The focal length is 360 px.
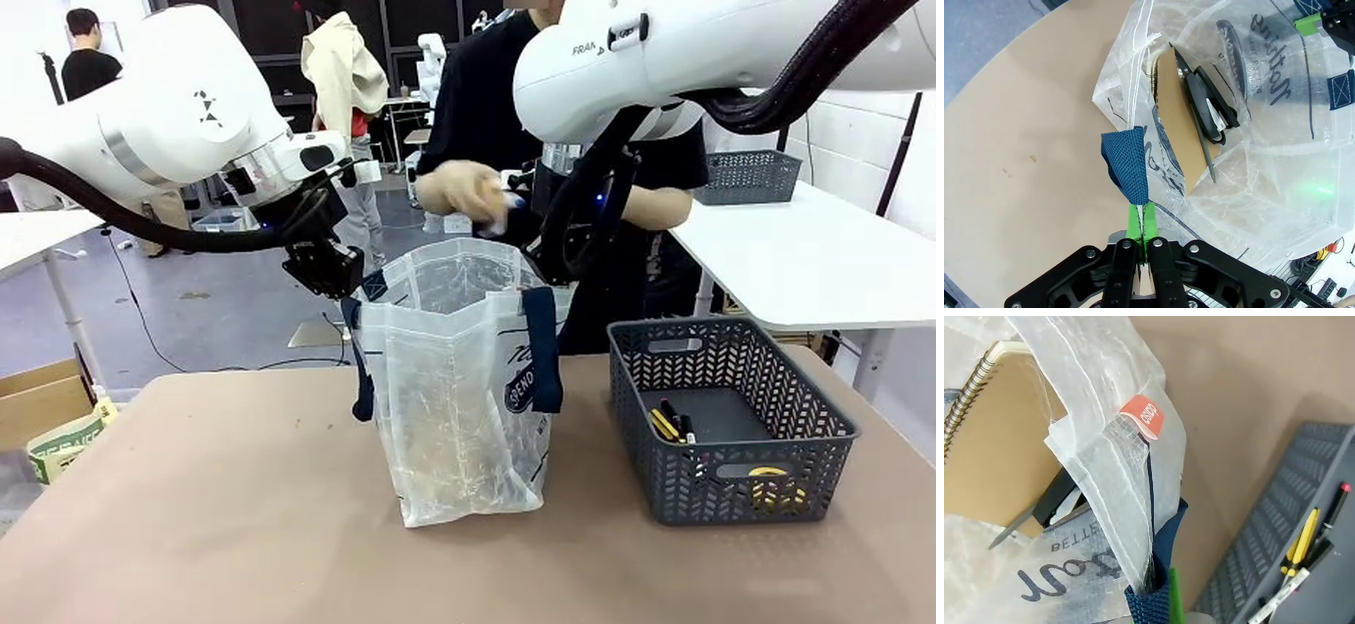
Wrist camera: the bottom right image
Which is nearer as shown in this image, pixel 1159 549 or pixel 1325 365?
pixel 1159 549

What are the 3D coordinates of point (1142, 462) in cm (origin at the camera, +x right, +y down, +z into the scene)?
(-0.2, -0.2, 11.4)

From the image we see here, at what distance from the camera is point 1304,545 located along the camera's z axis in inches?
13.55

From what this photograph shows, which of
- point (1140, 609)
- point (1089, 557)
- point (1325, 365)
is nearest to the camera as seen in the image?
point (1140, 609)

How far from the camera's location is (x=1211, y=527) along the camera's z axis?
378 millimetres

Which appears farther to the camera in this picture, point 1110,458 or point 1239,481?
point 1239,481

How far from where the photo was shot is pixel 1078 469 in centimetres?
9.5

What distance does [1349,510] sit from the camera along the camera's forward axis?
360 mm

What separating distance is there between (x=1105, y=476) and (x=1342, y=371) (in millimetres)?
339

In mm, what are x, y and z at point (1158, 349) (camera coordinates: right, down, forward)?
(11, -123, 353)

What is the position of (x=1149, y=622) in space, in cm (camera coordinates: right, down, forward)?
(0.1, 4.4, 9.7)

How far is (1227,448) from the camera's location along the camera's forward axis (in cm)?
36.3

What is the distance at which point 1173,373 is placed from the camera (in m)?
0.355

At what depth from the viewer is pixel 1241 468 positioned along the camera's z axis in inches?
14.37

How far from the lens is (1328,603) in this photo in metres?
0.380

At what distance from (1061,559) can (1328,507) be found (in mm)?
305

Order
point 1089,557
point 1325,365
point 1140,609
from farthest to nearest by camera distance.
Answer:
point 1325,365 → point 1089,557 → point 1140,609

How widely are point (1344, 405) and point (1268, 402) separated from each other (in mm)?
87

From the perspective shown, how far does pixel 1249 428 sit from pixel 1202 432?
4.9 centimetres

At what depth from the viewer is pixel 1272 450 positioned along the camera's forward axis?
14.12 inches

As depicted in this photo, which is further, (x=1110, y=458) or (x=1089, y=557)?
(x=1089, y=557)

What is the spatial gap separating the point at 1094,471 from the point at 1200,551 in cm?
30.8
